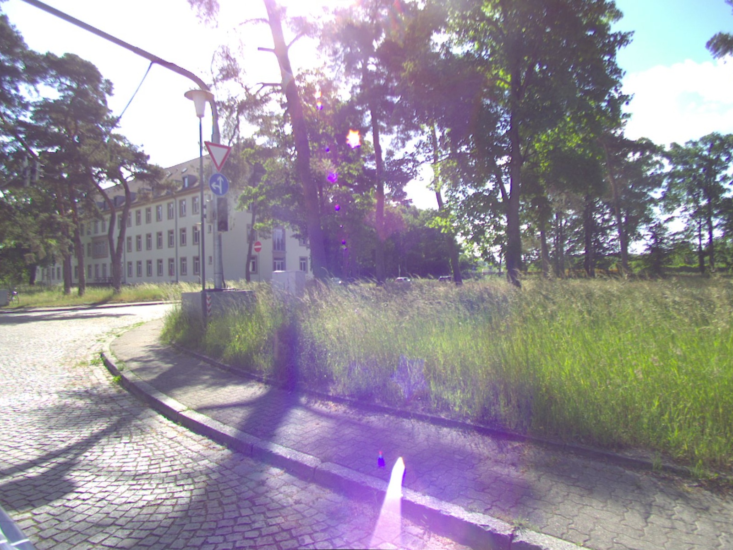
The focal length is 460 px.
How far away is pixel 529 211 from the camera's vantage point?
21.0 metres

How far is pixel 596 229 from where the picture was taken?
3224 inches

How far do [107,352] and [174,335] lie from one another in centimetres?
153

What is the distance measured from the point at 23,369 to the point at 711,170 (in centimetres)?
10091

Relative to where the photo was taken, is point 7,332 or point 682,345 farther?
point 7,332

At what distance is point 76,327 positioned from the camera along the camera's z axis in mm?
15177

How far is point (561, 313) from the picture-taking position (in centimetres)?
478

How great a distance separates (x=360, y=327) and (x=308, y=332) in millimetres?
846

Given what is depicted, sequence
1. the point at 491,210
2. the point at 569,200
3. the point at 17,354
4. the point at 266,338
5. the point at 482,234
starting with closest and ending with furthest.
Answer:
1. the point at 266,338
2. the point at 17,354
3. the point at 491,210
4. the point at 482,234
5. the point at 569,200

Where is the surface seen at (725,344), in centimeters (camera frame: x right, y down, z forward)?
(296, 56, 391)

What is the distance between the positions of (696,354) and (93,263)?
83143 millimetres

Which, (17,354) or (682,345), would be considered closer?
(682,345)

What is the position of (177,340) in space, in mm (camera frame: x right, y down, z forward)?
(-4048, 1363, 9599)

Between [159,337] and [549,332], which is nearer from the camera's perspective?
[549,332]

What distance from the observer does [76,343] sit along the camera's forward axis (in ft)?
36.2

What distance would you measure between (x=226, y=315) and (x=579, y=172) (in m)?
14.6

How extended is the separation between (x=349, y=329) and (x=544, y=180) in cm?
1837

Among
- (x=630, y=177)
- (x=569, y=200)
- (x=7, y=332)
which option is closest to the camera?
(x=7, y=332)

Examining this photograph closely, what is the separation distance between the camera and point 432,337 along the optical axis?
577 cm

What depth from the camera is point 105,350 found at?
9309 millimetres

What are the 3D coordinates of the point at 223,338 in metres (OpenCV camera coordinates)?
(-2.68, 1.15, 8.45)

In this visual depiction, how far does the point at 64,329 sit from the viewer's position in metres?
14.2

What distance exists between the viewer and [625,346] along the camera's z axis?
4231 mm
